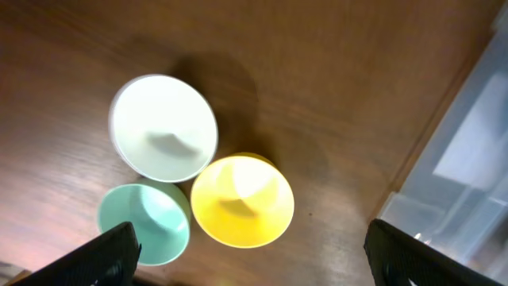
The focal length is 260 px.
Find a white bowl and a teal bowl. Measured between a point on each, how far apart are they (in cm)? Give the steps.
White bowl: pixel (163, 124), depth ≈ 32.4 cm
Teal bowl: pixel (147, 202), depth ≈ 36.1 cm
Difference in the image plane ≈ 11.4 cm
Depth difference = 36.1 - 32.4 = 3.7 cm
Distance = √(difference in the image plane² + depth difference²) = √(11.4² + 3.7²) = 12.0 cm
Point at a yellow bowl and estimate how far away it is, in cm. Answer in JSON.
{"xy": [242, 201], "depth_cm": 34.7}
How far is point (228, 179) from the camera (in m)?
0.34
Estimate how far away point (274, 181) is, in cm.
32.9
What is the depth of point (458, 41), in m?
0.27
